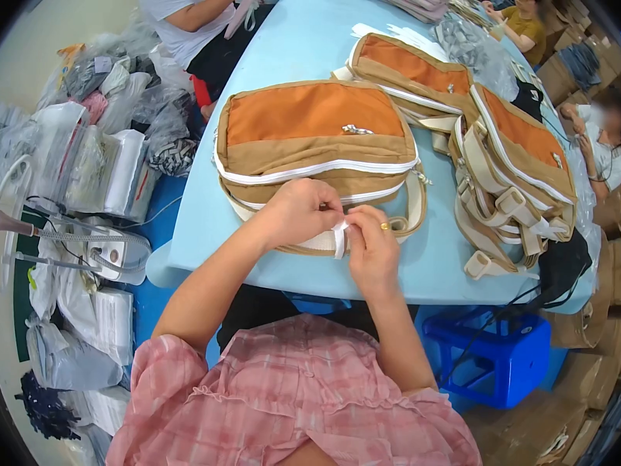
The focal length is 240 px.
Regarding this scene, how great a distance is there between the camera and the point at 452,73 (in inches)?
15.12

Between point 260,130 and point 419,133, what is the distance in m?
0.29

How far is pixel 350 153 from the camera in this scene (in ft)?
1.00

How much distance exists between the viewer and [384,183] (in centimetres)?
31.7

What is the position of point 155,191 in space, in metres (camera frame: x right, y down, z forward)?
(-0.856, -0.229, 1.105)

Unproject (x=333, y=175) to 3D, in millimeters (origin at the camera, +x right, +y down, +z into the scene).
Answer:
(32, -79, 324)

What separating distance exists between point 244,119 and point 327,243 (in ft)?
0.69

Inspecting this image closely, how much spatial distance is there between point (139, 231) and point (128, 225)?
0.09m

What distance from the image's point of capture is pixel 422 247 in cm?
34.3

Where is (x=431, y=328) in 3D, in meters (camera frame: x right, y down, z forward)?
(0.598, 0.472, 1.004)

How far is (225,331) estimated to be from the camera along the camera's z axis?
53.2 cm

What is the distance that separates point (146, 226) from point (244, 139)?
3.710ft

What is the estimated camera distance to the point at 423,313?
1.10m

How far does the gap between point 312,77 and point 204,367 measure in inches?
20.72

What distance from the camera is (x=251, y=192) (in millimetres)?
293

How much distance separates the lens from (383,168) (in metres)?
0.31

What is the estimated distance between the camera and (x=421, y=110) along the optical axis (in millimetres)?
373
